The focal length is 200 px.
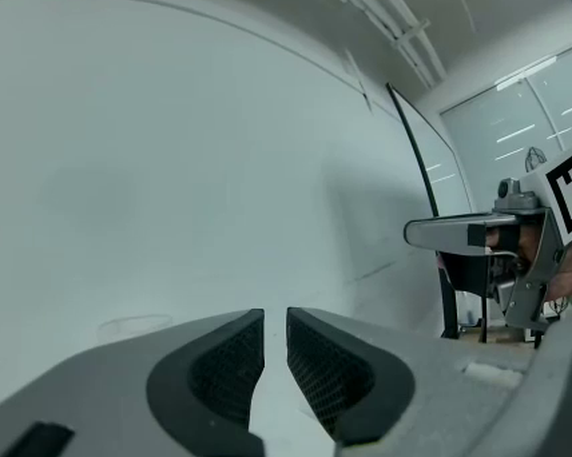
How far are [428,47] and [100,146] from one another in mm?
2678

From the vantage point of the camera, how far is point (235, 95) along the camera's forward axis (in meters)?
0.578

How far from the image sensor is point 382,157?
113.9 cm

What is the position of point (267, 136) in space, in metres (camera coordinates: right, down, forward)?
(-0.059, -0.303, 0.622)

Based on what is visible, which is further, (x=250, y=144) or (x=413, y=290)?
(x=413, y=290)

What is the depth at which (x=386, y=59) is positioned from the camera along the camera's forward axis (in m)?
1.731

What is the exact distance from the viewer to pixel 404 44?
51.78 inches

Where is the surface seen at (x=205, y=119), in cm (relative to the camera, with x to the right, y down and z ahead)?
(-23.2, -30.9, 50.1)

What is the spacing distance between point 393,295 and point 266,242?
2.365 feet

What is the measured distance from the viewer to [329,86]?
0.967m

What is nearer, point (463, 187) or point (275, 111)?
point (275, 111)

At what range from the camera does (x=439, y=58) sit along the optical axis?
1597 mm

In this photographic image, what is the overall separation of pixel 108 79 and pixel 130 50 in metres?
0.149

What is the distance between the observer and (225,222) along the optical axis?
489 mm

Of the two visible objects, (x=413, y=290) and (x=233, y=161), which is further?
(x=413, y=290)

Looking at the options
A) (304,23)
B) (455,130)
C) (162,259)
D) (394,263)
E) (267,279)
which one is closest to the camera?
(162,259)

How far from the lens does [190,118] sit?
475 millimetres

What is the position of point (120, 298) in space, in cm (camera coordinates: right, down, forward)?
(-32.3, 14.8, 32.7)

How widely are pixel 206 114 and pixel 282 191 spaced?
32.9 cm

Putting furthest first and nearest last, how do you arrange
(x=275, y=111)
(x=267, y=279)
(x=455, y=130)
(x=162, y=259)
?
(x=455, y=130)
(x=275, y=111)
(x=267, y=279)
(x=162, y=259)

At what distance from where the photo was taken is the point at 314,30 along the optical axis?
116.8 cm

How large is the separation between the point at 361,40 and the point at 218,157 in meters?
2.189

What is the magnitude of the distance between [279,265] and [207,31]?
93.4cm
